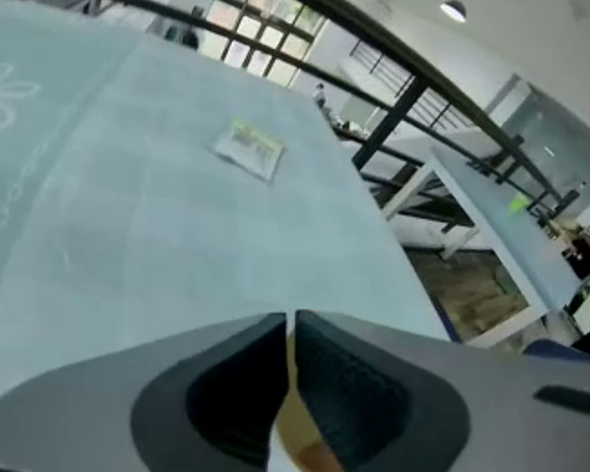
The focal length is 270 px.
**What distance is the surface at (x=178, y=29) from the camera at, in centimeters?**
Around 498.0 cm.

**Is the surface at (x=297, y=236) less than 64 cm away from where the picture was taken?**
Yes.

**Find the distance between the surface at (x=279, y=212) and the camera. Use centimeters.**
Around 31.3 cm.

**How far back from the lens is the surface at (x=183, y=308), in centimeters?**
Around 19.5 cm.

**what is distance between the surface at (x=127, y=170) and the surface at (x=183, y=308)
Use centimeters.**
Around 14.4 cm.

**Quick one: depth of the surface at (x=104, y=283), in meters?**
Around 0.172 m.

